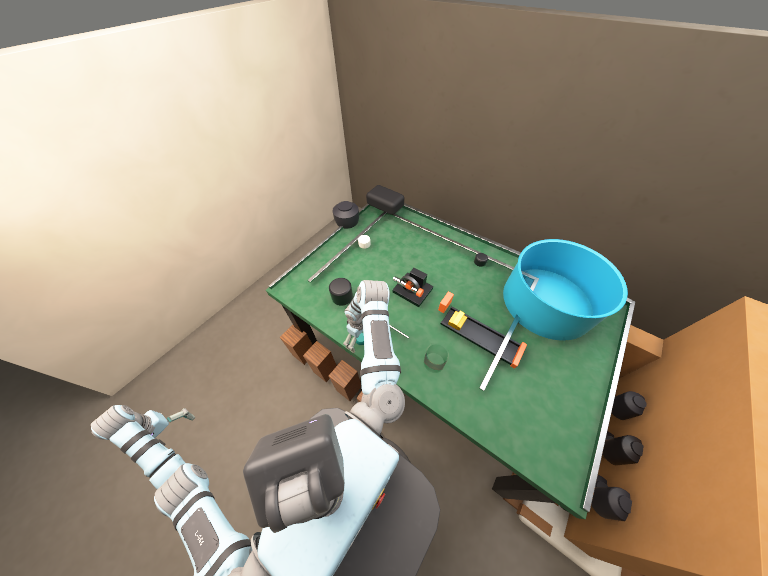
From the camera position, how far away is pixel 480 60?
148.0 cm

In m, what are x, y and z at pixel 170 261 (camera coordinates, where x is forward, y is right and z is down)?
(1.710, -1.342, -0.167)

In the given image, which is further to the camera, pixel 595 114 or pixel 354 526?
pixel 595 114

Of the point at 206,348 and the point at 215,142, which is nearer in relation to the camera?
the point at 215,142

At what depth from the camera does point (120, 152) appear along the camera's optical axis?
1291mm

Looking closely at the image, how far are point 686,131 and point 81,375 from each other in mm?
3379

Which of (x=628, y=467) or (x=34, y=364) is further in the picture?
(x=34, y=364)

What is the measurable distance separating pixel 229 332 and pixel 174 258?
2.144 feet

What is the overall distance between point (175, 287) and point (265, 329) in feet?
2.102

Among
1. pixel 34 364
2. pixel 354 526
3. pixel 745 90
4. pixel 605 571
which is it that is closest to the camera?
pixel 354 526

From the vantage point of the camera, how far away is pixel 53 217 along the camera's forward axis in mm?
1213

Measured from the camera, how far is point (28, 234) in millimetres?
1177

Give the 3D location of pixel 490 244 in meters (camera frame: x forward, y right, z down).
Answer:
(1.580, 0.619, -0.253)

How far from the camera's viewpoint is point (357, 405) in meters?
0.648

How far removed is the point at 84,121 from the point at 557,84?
217.2 centimetres

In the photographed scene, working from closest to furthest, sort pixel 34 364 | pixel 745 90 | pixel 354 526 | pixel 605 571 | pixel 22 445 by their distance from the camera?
pixel 354 526, pixel 745 90, pixel 605 571, pixel 34 364, pixel 22 445

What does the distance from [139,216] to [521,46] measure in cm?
216.2

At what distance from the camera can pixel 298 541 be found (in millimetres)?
483

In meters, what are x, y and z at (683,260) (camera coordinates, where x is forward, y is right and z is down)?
(1.537, 1.692, -0.155)

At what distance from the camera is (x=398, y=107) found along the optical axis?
1937 millimetres

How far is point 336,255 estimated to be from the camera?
1.510 metres

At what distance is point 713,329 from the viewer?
1.145m

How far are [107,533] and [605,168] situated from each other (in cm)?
324.7
